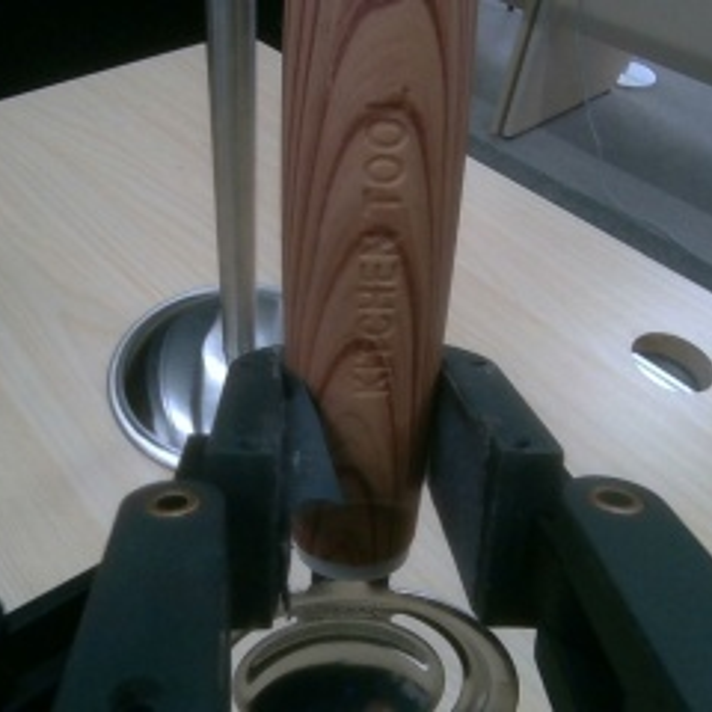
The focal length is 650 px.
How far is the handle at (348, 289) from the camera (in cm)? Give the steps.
Physical size: about 2.3 cm
Endpoints: (283, 289), (449, 289)
Size in pixels = 449 - 283 = 166 px
Depth = focal length * physical size / size in pixels = 650 * 2.3 / 166 = 9.0 cm
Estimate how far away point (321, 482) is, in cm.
8.5
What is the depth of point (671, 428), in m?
0.366
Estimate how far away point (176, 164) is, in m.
0.509
